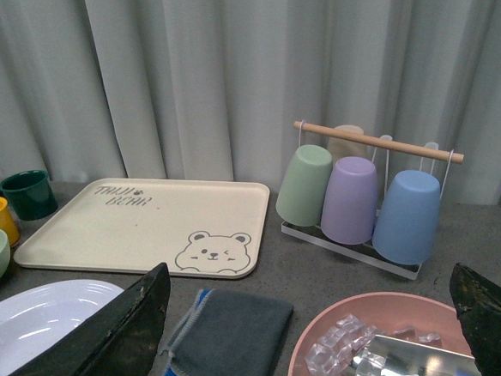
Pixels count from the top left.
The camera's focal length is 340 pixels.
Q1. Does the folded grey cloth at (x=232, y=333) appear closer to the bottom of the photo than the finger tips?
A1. Yes

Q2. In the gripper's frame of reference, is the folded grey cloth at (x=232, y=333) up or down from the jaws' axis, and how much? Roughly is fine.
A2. Down by 267 mm

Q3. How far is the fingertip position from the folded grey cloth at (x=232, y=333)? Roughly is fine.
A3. 331 mm

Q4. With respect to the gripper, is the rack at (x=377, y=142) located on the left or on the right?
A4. Right

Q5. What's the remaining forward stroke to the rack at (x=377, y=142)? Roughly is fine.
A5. 403 mm

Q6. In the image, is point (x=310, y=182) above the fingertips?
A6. Yes

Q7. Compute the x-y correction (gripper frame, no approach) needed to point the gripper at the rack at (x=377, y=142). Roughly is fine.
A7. Right by 144 mm, down by 115 mm

